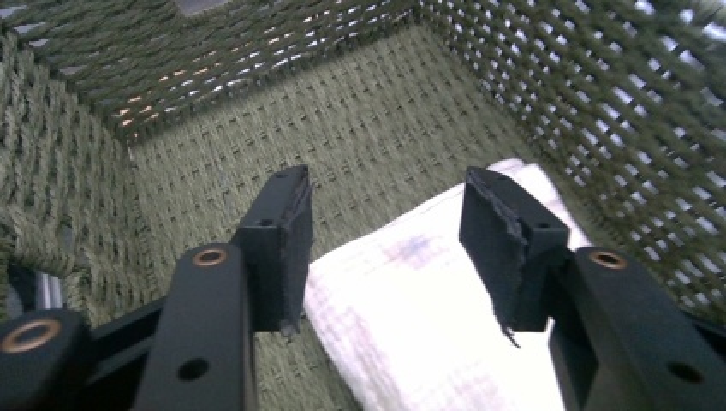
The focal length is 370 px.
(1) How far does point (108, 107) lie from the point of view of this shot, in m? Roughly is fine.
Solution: 0.25 m.
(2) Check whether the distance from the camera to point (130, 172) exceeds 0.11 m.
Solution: Yep.
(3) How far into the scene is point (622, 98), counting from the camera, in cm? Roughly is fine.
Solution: 16 cm.
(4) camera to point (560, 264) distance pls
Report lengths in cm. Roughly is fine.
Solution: 8 cm.
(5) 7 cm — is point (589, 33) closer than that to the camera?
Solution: Nope.
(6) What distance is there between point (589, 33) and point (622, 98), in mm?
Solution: 32 mm.
